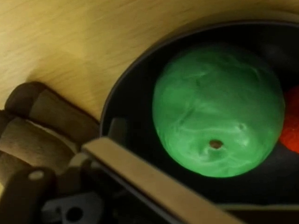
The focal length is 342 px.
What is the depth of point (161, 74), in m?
0.199
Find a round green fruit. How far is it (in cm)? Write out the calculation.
Pixel: (218, 112)
Edge pixels: (153, 95), (282, 127)
Size in the image = sqrt((282 - 153)^2 + (127 - 95)^2) = 133 px
Real size ≈ 7.2 cm
Depth = focal length * real size / size in the image = 342 * 7.2 / 133 = 18.5 cm
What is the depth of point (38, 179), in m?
0.102
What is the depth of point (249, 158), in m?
0.180
